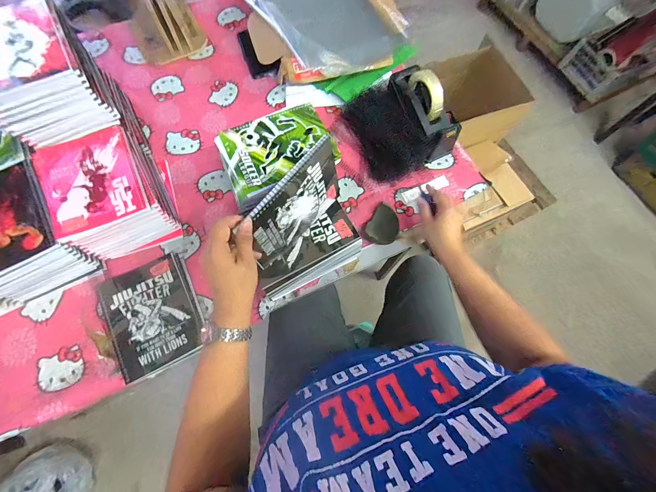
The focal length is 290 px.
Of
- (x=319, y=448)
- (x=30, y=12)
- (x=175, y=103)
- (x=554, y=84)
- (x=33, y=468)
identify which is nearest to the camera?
(x=319, y=448)

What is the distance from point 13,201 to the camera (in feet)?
1.653

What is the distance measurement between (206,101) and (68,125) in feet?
0.965

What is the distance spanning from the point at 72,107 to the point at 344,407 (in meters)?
0.660

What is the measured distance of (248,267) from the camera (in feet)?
1.209

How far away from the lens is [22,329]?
0.549m

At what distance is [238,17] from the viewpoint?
2.683ft

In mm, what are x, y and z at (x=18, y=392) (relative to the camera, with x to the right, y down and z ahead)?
(-547, 258, 512)

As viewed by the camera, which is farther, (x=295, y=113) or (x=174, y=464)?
(x=295, y=113)

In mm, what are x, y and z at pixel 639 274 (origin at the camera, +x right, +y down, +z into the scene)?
(1532, 140, 1425)

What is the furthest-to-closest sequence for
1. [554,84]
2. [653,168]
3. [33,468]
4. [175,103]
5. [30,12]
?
1. [554,84]
2. [653,168]
3. [33,468]
4. [175,103]
5. [30,12]

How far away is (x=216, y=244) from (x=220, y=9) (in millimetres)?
827

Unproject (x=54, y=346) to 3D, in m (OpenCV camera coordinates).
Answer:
(-0.511, 0.189, 0.541)

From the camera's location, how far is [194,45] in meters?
0.763

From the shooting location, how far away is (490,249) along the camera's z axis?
1.387 m

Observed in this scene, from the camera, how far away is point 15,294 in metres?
0.529

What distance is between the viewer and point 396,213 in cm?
64.7

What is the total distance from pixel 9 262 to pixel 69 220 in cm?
11.6

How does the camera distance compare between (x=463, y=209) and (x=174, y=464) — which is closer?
(x=174, y=464)

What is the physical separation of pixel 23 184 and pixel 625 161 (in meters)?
2.286

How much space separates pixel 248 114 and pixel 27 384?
27.35 inches

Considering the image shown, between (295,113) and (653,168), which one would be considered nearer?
(295,113)

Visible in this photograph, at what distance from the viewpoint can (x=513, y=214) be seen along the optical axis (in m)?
1.338
